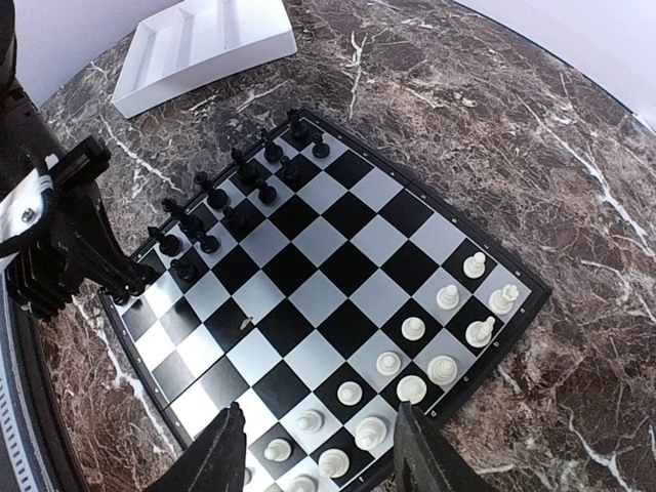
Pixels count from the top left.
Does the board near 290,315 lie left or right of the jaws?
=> Left
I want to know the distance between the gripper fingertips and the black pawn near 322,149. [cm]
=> 24.9 cm
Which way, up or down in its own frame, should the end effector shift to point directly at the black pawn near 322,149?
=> Up
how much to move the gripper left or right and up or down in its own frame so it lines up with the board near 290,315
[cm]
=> 2.1 cm to the left, 6.5 cm down
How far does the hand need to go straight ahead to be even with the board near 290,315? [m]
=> 0.142 m
